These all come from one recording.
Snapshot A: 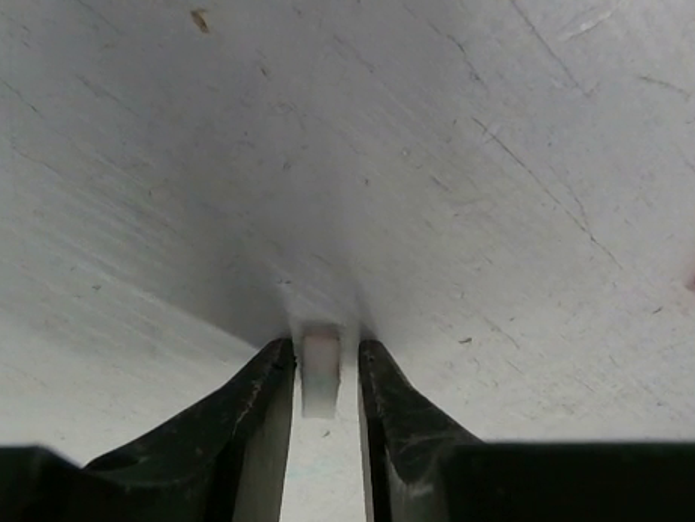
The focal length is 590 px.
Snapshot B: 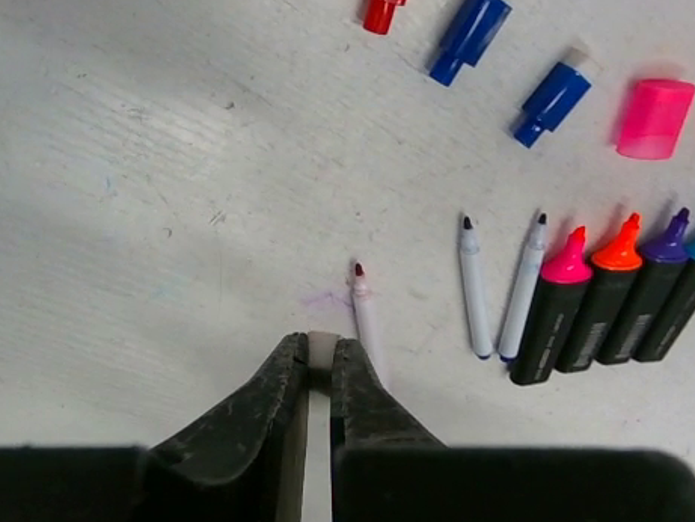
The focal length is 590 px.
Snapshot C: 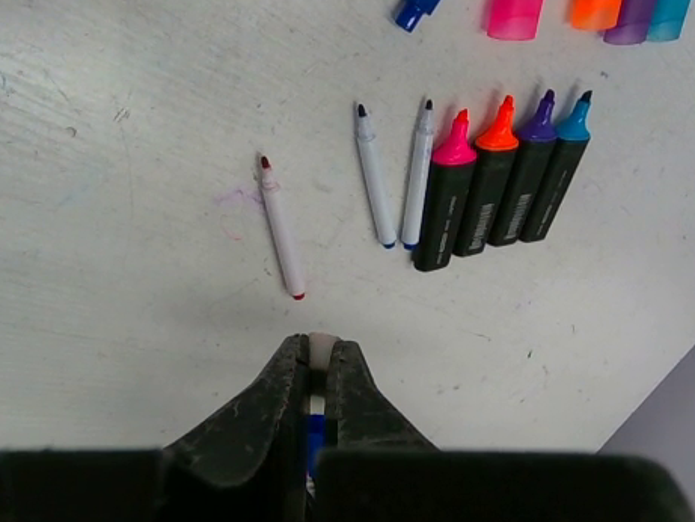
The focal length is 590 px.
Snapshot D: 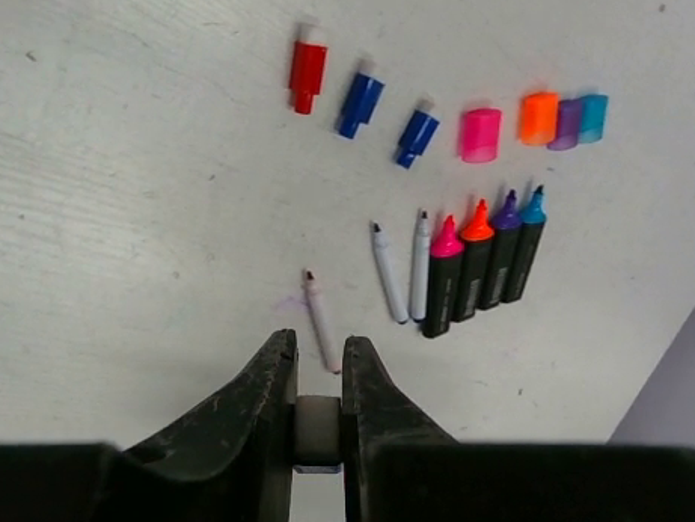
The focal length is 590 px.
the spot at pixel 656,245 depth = 23.7 in
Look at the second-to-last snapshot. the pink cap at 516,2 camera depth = 11.0 in
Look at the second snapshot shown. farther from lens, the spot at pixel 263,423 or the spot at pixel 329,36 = The spot at pixel 329,36
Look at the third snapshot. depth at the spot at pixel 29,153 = 9.0 in
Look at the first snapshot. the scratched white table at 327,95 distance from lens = 4.0 in
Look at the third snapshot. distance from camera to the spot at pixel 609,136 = 15.1 in
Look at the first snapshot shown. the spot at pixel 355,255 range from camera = 5.0 in
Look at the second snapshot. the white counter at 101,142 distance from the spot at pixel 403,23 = 4.5 in
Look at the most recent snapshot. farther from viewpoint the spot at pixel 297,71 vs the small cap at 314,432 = The spot at pixel 297,71
